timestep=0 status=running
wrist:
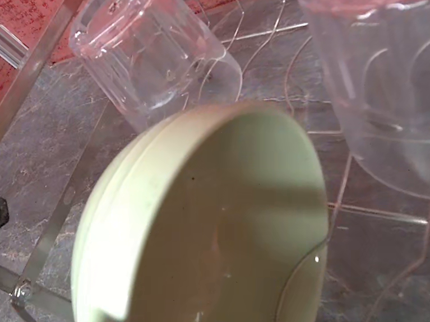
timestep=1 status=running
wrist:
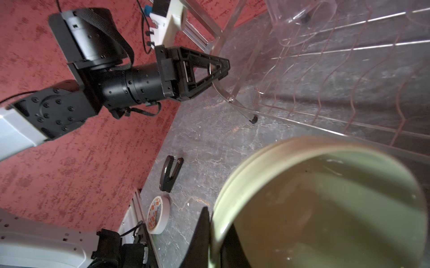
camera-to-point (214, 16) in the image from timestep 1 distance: 589 millimetres.
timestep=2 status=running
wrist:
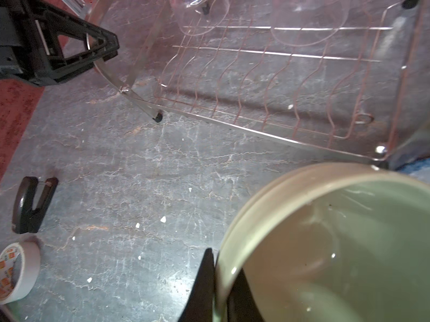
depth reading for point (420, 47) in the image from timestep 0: 119 millimetres.
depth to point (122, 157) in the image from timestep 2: 344 millimetres.
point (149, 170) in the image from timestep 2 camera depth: 314 millimetres.
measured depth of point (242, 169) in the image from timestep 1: 81 millimetres.
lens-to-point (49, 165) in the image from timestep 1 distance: 528 millimetres.
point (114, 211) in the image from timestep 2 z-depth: 320 millimetres.
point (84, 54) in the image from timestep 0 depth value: 210 millimetres.
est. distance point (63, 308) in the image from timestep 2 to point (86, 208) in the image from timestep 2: 150 millimetres.
